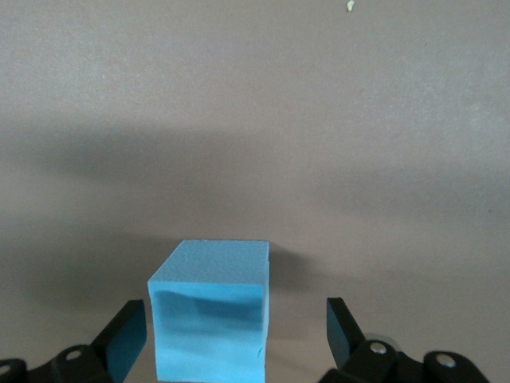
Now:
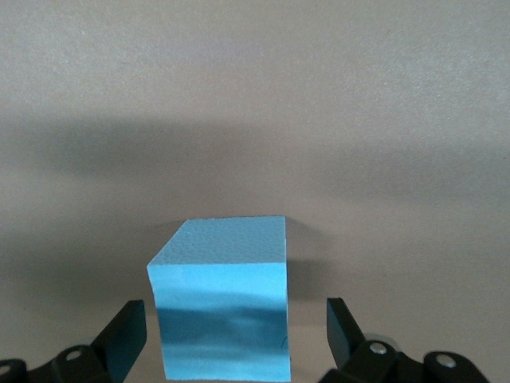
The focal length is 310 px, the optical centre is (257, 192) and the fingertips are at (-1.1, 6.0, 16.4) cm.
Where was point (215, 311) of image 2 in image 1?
[203, 323]
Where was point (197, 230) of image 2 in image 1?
[191, 251]
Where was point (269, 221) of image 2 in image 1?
[255, 245]
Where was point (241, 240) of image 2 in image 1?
[229, 262]
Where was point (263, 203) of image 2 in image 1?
[254, 223]
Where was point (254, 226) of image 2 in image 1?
[241, 249]
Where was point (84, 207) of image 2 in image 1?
[85, 214]
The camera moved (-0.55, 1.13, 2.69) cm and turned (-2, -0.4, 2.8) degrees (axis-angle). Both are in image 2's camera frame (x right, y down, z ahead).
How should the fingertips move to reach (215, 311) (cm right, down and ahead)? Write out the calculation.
Match in image 1: (203, 323)
Lens distortion: small
With the camera's turn undone = (203, 323) rotated by (2, 0.4, -2.8) degrees = (212, 313)
Parallax in x = 212 − 215 = -3 px, too small to triangulate
Estimated depth ≈ 13.0 cm
Right of the camera = (x − centre x) × depth ÷ focal length = (215 − 257) × 13.0 ÷ 310 = -1.8 cm
Down from the camera = (y − centre y) × depth ÷ focal length = (311 − 192) × 13.0 ÷ 310 = 5.0 cm
Offset = (right, down, depth) − fingertips = (-1.8, 5.0, 13.0) − (-1.1, 6.0, 16.4) = (-0.7, -1.0, -3.4) cm
If I closed now, would that point be between the fingertips? maybe
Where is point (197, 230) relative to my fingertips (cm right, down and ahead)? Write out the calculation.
Match in image 1: (191, 251)
Lens distortion: small, but there's too little parallax to triangulate reliably
Estimated depth ≈ 16.5 cm
Right of the camera = (x − centre x) × depth ÷ focal length = (197 − 257) × 16.5 ÷ 310 = -3.2 cm
Down from the camera = (y − centre y) × depth ÷ focal length = (230 − 192) × 16.5 ÷ 310 = 2.0 cm
Offset = (right, down, depth) − fingertips = (-3.2, 2.0, 16.5) − (-1.1, 6.0, 16.4) = (-2.1, -4.0, 0.1) cm
If I closed now, would that point be between the fingertips? no
